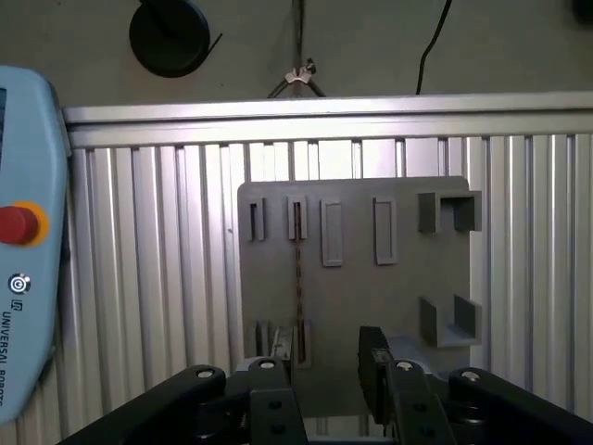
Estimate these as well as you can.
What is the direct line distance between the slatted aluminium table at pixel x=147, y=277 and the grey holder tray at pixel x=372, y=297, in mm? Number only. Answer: 203
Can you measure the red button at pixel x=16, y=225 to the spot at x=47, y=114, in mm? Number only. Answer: 91
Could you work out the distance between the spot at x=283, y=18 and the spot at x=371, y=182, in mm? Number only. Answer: 977
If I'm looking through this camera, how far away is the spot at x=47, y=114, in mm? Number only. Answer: 290
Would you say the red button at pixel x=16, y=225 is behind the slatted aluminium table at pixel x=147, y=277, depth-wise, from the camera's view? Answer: No
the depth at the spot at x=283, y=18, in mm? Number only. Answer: 1095
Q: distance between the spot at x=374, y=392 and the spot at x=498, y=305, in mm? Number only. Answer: 274
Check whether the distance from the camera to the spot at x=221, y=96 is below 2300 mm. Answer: Yes
